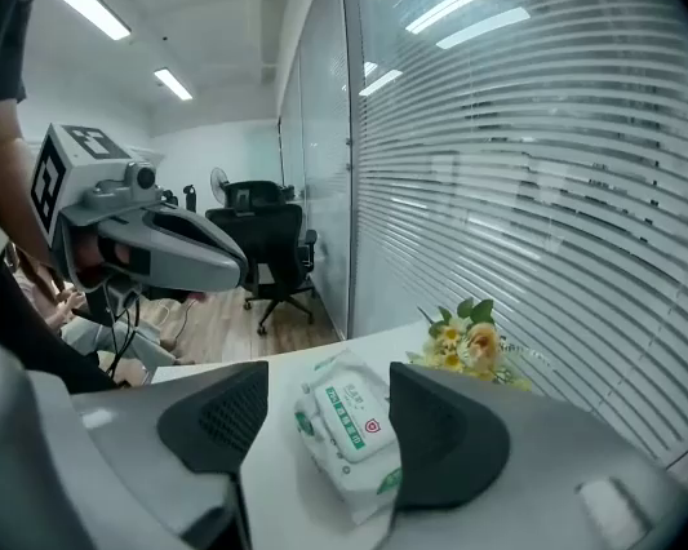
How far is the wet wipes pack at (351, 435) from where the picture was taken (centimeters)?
About 18.7 centimeters.
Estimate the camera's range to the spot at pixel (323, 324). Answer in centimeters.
The camera is 152.0 centimeters from the spot at pixel (323, 324).
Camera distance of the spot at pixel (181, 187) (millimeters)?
The spot at pixel (181, 187) sits about 3522 millimeters away.
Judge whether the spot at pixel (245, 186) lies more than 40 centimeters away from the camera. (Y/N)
Y
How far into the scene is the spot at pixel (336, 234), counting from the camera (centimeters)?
Looks like 113.6 centimeters.
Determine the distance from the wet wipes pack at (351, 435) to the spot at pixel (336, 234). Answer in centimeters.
103.9 centimeters or so.
